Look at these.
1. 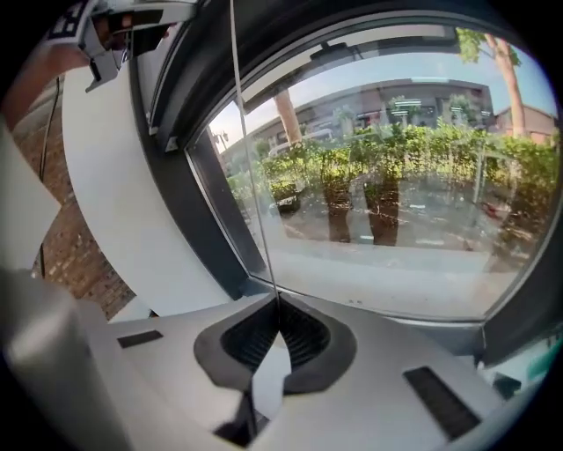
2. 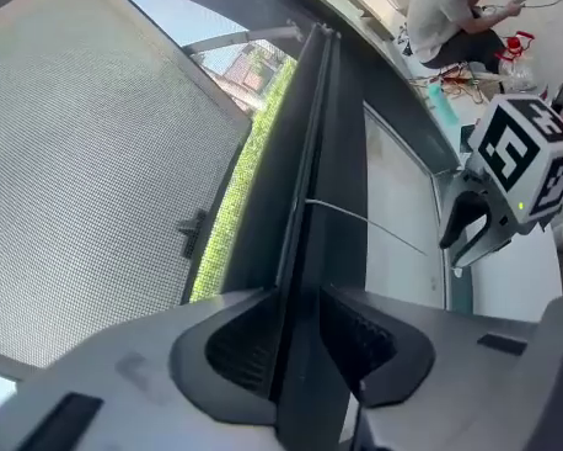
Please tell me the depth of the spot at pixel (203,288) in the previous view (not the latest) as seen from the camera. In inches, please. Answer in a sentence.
The camera is 17.7 inches from the spot at pixel (203,288) in the previous view (not the latest).
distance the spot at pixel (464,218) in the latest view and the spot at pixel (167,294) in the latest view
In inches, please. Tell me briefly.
Roughly 21.3 inches.
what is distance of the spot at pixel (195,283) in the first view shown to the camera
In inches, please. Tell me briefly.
Looks like 16.8 inches.
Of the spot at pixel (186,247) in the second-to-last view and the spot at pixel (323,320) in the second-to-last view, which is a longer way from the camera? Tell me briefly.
That's the spot at pixel (186,247) in the second-to-last view.
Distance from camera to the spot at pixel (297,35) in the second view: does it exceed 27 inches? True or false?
false
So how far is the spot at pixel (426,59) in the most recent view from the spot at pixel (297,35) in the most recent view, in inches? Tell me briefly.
Around 41.8 inches, point to point.
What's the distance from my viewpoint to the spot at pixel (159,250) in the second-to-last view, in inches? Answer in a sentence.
The camera is 13.2 inches from the spot at pixel (159,250) in the second-to-last view.
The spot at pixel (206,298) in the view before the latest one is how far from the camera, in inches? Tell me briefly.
Roughly 18.0 inches from the viewpoint.
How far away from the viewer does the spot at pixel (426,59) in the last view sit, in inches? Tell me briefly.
That's 25.3 inches.
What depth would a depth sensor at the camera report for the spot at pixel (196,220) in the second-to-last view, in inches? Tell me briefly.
I'd estimate 15.7 inches.
